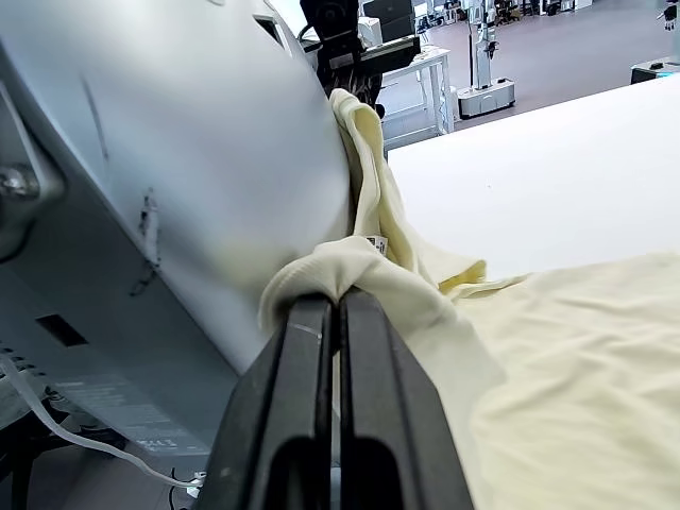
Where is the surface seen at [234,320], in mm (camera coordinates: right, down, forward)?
(-30, 14, 92)

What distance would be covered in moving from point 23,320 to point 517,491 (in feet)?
0.80

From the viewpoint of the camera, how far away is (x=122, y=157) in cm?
7.7

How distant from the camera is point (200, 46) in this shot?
113 millimetres

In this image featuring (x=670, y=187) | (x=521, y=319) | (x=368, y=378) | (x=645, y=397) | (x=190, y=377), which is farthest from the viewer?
(x=670, y=187)

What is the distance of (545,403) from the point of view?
0.718 ft

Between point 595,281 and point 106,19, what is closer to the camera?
point 106,19

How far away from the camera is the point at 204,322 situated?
0.09 m

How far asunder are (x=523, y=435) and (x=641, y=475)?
0.07 metres

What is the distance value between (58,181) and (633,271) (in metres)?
0.41

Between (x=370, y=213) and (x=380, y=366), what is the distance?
120 mm

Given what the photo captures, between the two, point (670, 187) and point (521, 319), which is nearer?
point (521, 319)

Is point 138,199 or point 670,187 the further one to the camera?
point 670,187

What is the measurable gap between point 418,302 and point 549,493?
0.537 ft

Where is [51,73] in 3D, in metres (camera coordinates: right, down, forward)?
(-0.062, -0.043, 0.068)

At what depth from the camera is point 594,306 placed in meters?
0.28

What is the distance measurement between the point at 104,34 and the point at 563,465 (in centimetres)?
28.3

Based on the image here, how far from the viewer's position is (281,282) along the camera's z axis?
86 millimetres

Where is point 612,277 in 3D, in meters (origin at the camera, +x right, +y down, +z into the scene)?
(0.260, 0.004, 0.306)

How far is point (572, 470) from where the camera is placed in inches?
7.43

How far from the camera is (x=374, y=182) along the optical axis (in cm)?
17.8

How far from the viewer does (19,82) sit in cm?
6.2

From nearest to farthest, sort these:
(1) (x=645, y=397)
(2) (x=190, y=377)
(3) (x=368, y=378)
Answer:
(3) (x=368, y=378), (2) (x=190, y=377), (1) (x=645, y=397)
